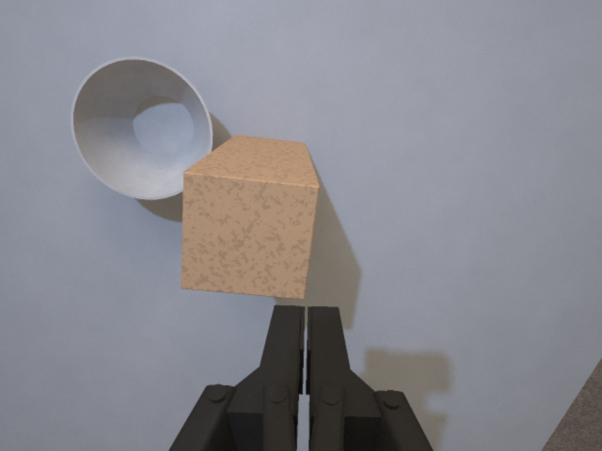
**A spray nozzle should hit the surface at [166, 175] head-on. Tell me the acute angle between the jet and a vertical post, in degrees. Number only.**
63

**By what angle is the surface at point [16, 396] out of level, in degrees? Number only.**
0

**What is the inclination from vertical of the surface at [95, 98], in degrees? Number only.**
23

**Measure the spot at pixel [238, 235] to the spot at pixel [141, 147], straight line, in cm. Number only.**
24

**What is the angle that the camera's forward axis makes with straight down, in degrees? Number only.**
18

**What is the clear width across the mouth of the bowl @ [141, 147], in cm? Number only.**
12

